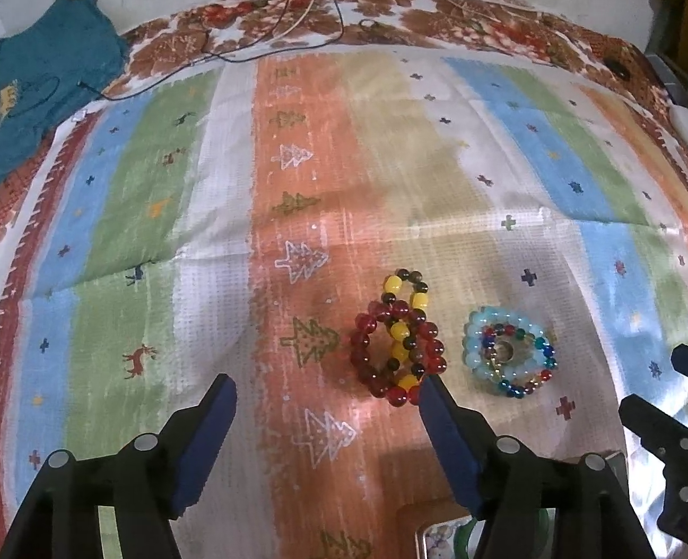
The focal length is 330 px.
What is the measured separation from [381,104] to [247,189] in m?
0.208

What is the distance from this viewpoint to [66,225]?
28.4 centimetres

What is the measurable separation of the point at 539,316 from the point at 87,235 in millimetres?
451

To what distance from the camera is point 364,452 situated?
19.0cm

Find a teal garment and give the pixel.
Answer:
(51, 76)

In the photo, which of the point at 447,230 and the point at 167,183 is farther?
the point at 167,183

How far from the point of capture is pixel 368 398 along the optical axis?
0.209 meters

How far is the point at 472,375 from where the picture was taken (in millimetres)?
218

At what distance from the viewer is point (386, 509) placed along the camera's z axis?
0.560 feet

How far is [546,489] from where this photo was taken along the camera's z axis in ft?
0.190

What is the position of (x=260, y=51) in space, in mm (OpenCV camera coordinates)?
(-141, -409, 462)

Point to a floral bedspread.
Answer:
[427,7]

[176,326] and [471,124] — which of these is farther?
[471,124]

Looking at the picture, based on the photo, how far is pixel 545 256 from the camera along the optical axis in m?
0.262

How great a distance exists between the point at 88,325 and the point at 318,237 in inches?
8.85

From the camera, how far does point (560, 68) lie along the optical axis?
52.1 centimetres

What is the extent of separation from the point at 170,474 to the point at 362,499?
0.155m

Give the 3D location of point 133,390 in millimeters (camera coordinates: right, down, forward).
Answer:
(-159, 83, 200)

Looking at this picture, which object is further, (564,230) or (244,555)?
(564,230)
